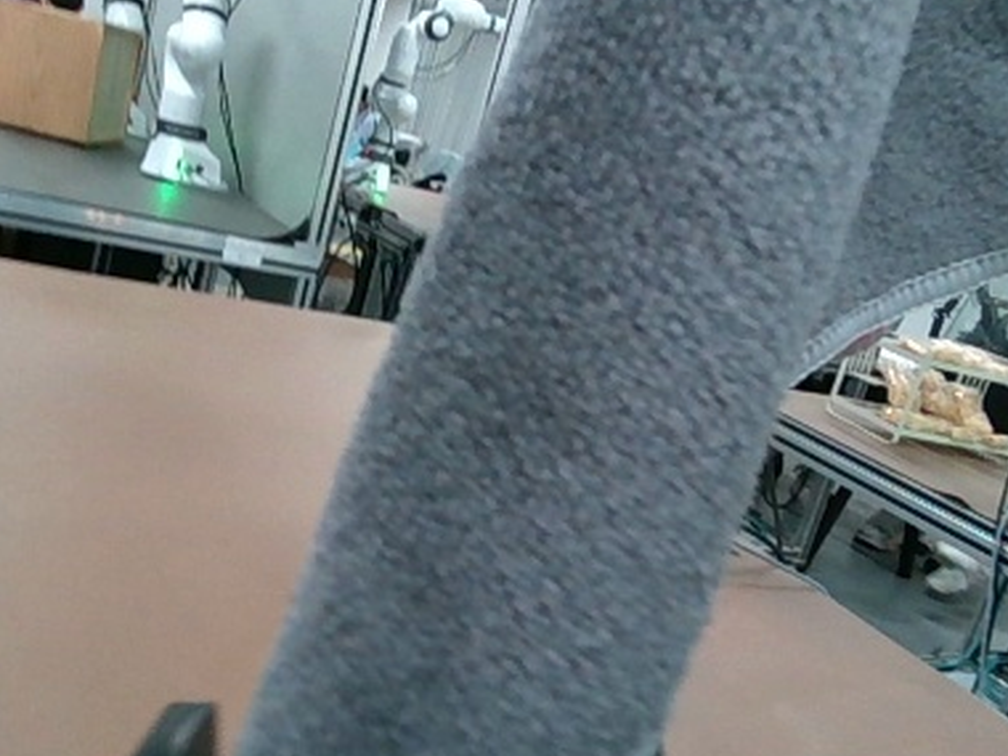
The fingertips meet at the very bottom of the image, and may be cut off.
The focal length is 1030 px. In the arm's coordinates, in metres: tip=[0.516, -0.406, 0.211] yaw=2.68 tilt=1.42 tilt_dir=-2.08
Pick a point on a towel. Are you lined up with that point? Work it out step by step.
Towel: at (773, 126)
Where the gripper would land if lowered vertically: below the picture
Error right in the picture ~ 0.020 m
Error up in the picture ~ -0.022 m, after correcting for the viewing angle (in raw pixels, the point is above the landing spot)
Picture right, in the arm's axes = (cos(yaw), sin(yaw)) = (cos(2.68), sin(2.68)) = (-0.895, 0.445)
Picture up, in the arm's axes = (-sin(yaw), cos(yaw)) = (-0.445, -0.895)
Move = error right * picture right + error up * picture up = 0.020 * (-0.895, 0.445) + (-0.022) * (-0.445, -0.895) = (-0.008, 0.029) m
Target = tip + move = (0.516, -0.406) + (-0.008, 0.029) = (0.508, -0.377) m
Length of the move = sqrt((-0.008)**2 + 0.029**2) = 0.030 m
Lined up (within 0.02 m)? 0.030 >= 0.02, so no
